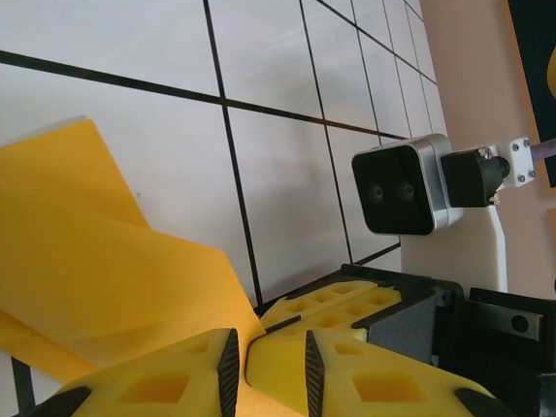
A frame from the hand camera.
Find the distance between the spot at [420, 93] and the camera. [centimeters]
49.6cm.
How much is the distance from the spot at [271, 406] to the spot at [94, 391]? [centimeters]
9.1cm.
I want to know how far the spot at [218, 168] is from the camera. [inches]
6.8in.
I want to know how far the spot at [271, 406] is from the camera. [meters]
0.139m.
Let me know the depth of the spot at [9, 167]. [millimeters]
103mm.
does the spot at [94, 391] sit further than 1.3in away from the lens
Yep.
